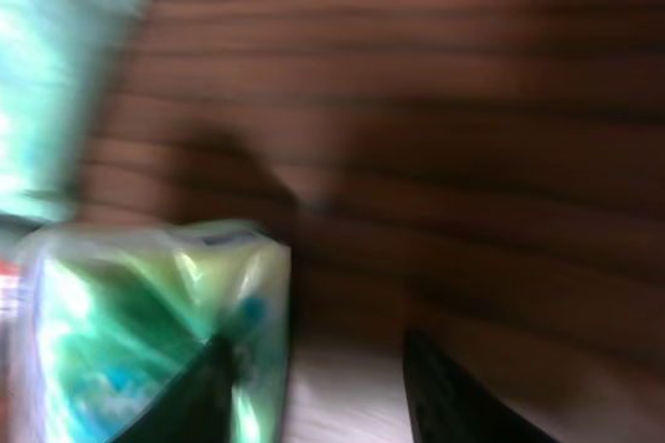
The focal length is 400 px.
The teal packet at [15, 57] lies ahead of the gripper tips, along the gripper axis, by 1.0 inches.
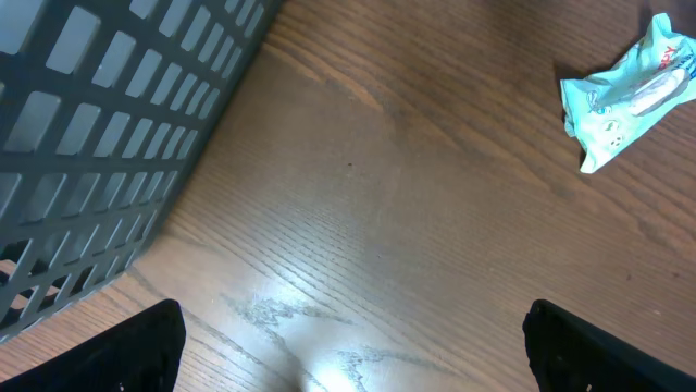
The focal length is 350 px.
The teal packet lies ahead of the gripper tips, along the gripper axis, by 7.8 inches.
